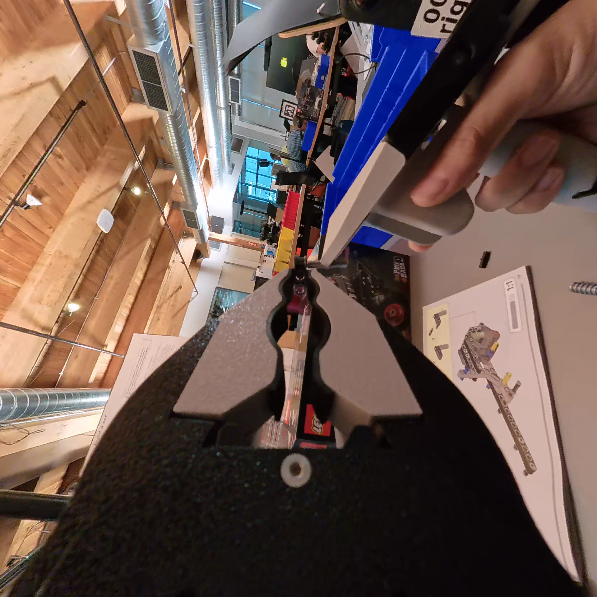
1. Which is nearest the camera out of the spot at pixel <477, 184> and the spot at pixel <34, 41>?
spot at pixel <477, 184>
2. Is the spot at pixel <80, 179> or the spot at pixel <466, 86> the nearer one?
spot at pixel <466, 86>
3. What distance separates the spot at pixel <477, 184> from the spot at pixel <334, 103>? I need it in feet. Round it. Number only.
11
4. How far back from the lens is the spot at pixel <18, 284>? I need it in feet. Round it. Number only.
9
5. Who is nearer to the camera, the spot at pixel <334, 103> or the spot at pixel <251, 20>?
spot at pixel <251, 20>
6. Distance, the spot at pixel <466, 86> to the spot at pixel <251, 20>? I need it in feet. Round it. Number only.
4
